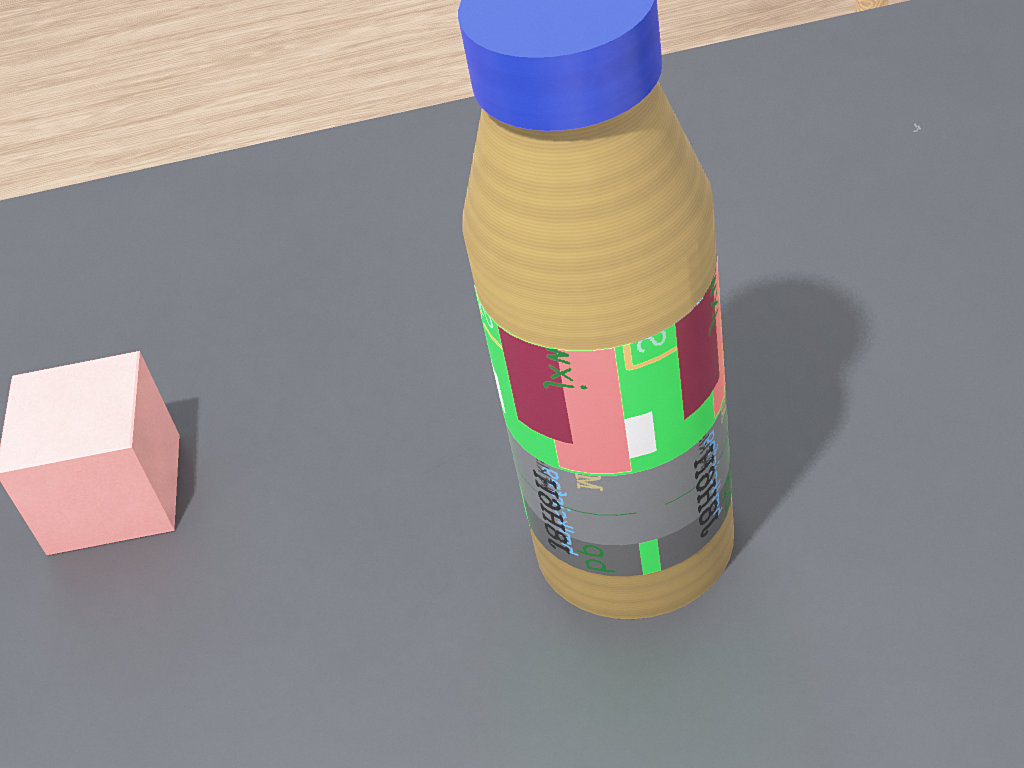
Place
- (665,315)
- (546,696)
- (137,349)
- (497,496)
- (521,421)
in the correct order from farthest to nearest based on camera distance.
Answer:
(137,349)
(497,496)
(546,696)
(521,421)
(665,315)

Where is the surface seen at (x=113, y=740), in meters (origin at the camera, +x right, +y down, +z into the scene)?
(-0.081, 0.073, 0.297)

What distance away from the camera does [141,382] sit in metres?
0.329

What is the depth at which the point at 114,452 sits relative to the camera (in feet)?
1.026

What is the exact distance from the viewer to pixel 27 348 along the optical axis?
38.5 cm

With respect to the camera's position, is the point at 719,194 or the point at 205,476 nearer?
the point at 205,476

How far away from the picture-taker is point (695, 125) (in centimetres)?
40.9

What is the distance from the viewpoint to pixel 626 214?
227mm

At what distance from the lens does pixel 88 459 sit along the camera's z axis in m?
0.313

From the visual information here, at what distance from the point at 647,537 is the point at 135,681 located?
4.48 inches

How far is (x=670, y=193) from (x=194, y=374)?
176mm

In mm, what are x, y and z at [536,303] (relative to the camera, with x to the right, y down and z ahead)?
(4, -13, 237)

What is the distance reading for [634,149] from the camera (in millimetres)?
224

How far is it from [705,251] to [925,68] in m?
0.201

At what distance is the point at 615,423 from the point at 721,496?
0.140 feet

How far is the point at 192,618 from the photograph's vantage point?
0.315 metres

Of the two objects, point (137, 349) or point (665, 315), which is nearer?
point (665, 315)
